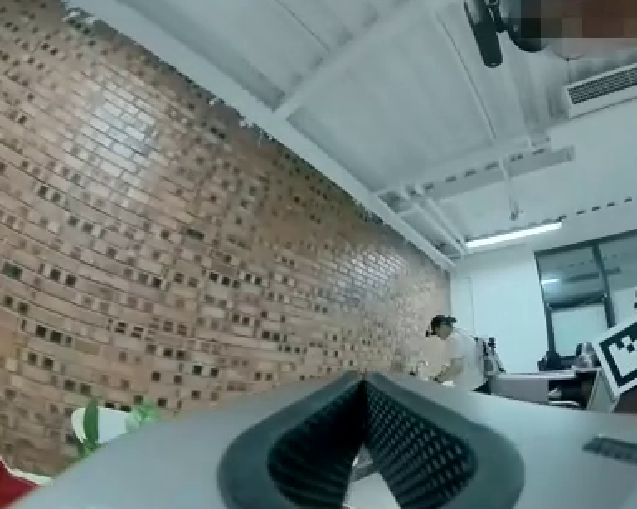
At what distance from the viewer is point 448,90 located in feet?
6.724

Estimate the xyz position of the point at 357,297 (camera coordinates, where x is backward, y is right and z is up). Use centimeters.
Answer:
(-276.9, 42.9, -48.7)

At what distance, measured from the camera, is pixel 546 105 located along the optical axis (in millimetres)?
1774

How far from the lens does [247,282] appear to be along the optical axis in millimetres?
1917

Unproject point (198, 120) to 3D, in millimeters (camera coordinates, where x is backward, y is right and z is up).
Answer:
(-1847, -1006, 1069)

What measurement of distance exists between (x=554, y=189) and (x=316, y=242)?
384.9 centimetres

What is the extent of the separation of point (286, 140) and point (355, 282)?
1722 millimetres

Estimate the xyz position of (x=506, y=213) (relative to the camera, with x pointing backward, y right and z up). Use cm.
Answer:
(-371.4, 337.2, 74.7)

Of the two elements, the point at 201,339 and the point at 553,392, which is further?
the point at 201,339

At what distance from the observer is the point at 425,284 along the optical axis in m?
4.080

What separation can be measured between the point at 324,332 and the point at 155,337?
1421mm

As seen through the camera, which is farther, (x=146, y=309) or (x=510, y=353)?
(x=510, y=353)

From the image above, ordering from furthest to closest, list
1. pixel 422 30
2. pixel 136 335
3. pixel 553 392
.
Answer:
pixel 422 30 → pixel 136 335 → pixel 553 392

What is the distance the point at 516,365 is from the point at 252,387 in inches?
177.09

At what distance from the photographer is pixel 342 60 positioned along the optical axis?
1.862m

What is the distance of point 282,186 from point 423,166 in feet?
6.670

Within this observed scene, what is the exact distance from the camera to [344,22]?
1.699m

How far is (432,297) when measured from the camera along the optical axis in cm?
417.6

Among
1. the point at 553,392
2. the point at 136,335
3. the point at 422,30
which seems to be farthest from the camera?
the point at 422,30

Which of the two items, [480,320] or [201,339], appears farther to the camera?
[480,320]

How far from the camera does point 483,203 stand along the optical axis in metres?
3.609

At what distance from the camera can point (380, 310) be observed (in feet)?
9.967

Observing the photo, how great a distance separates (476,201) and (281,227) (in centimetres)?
333.6
